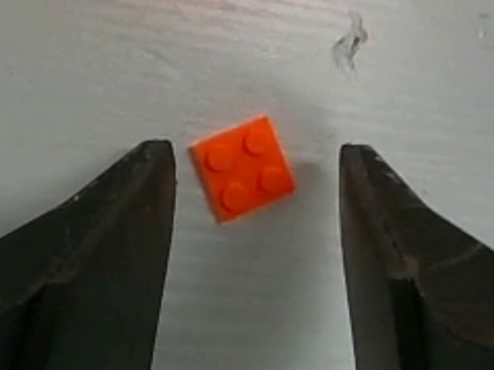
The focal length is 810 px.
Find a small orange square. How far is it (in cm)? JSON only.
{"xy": [244, 174], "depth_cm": 15.6}
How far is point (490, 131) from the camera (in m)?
0.172
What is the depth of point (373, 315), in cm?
9.7
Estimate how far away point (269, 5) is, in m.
0.161
